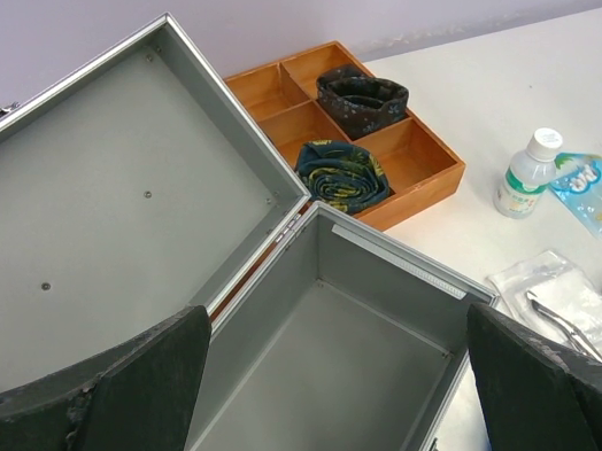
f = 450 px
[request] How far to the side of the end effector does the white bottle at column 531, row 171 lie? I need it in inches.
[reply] 7.6 inches right.
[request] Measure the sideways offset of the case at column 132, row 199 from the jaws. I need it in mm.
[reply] 137 millimeters left.
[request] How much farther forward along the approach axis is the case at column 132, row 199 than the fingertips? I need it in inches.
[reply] 5.5 inches.
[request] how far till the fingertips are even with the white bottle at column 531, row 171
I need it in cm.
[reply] 27.0 centimeters.
